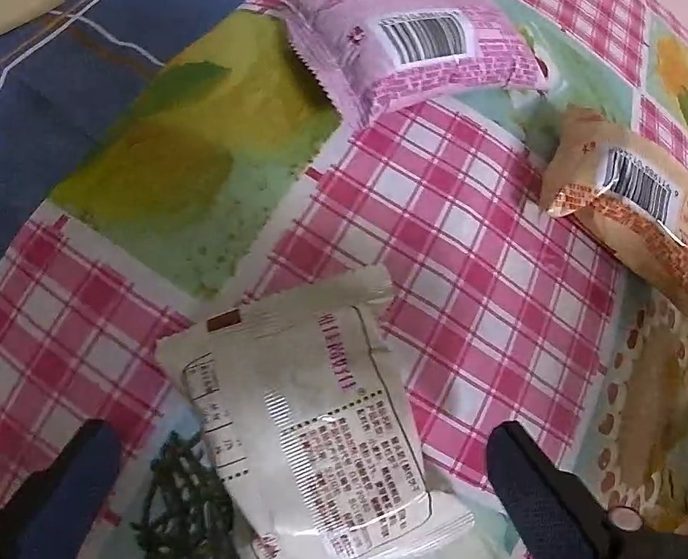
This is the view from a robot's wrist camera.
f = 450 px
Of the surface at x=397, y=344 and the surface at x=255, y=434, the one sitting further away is the surface at x=397, y=344.
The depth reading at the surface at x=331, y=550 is 99 mm.
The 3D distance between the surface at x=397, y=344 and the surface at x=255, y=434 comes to 54 mm.
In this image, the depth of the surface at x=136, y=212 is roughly 127 mm.
